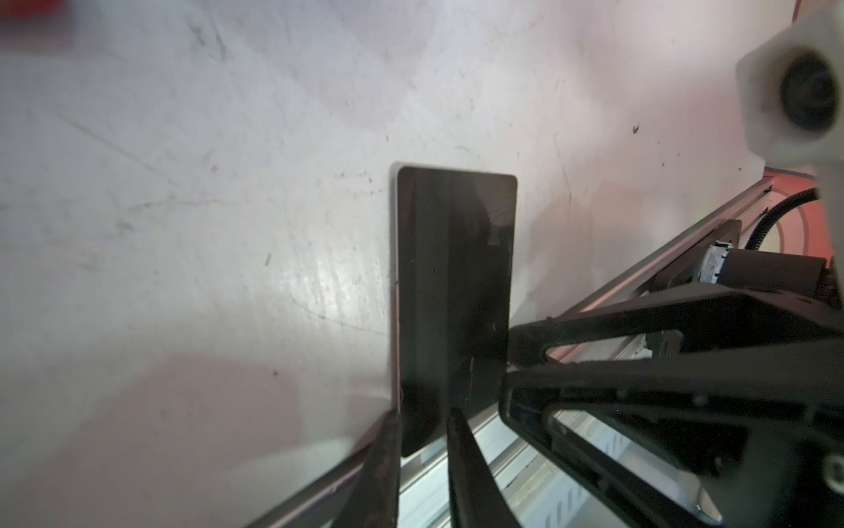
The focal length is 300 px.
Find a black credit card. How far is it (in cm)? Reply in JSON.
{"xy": [452, 274], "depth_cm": 9.8}
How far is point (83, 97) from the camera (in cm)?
4.8
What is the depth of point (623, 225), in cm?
16.8
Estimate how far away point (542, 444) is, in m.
0.087
